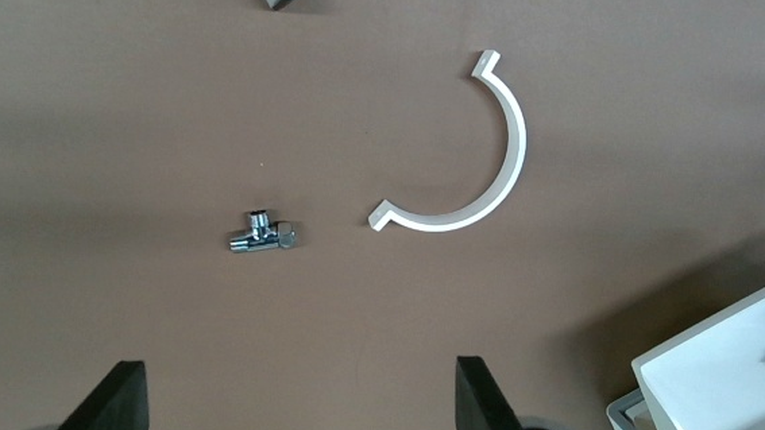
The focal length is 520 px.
Question: From the wrist cam's point of view, where is the white curved strip relative to the gripper's aim, horizontally and vertically? No need to be exact.
Answer: 6 in to the right and 0 in up

Question: can u tell if the metal fitting at (266, 235) is left or right of gripper
Answer: left

Question: Forward distance along the gripper's axis, fingertips to the metal fitting at (266, 235)? No need to be exact.
Answer: about 12 in

Question: From this vantage point, how far off is the white curved strip? No need to be exact.
Answer: about 20 in

